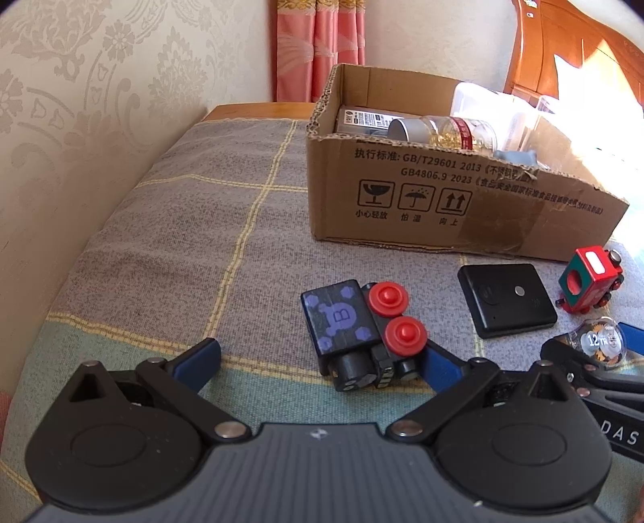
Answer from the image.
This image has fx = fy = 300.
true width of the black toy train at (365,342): 0.048 m
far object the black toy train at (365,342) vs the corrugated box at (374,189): the corrugated box
